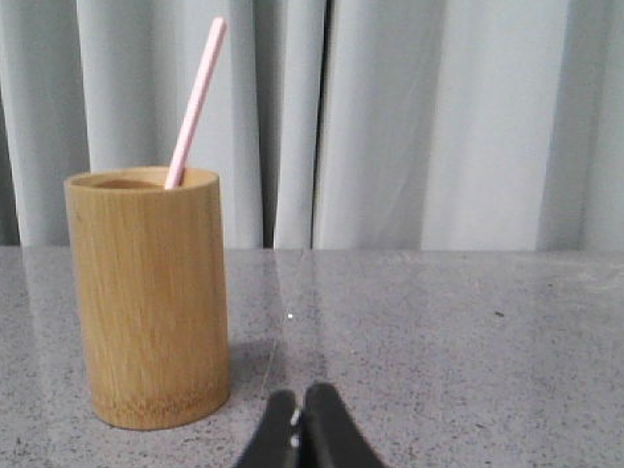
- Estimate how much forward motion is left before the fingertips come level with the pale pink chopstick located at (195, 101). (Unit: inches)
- Estimated 11.7in.
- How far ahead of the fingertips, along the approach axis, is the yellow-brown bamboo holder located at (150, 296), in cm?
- 20.1cm in the pointing direction.
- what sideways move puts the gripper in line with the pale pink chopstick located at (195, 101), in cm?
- For the pale pink chopstick located at (195, 101): 6.7cm to the left.
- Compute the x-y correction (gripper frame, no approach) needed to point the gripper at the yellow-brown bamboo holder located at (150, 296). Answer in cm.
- The alignment correction needed for the yellow-brown bamboo holder located at (150, 296) in the end effector's frame is 7.9cm to the left and 6.2cm down.
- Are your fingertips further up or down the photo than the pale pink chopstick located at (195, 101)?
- In the photo, the fingertips appear further down.
